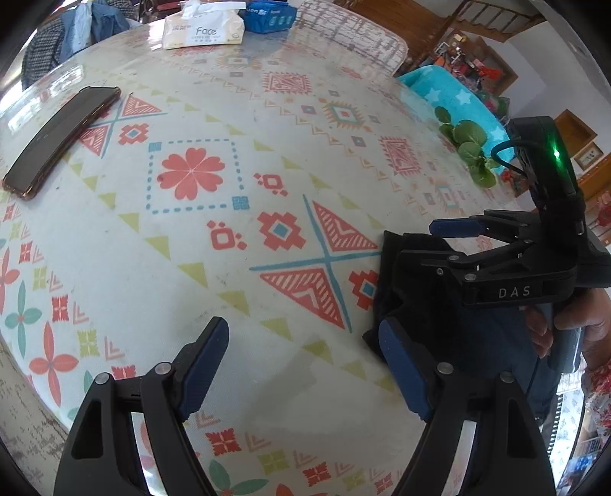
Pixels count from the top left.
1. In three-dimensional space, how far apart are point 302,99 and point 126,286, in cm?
approx. 28.1 cm
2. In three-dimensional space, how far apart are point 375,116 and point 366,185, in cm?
approx. 17.6 cm
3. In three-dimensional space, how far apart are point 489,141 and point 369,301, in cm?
approx. 80.3 cm
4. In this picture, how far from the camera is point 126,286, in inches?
approx. 4.5 in
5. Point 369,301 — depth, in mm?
approx. 173 mm
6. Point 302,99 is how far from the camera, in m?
approx. 0.251 m
